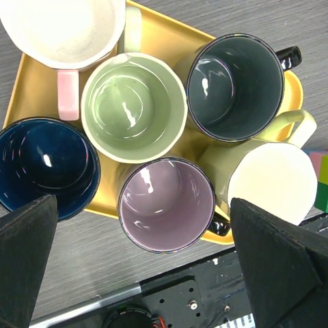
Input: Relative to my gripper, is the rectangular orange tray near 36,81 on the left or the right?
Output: Hmm, left.
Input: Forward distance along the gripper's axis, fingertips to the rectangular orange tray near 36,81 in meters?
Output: Approximately 0.177 m.
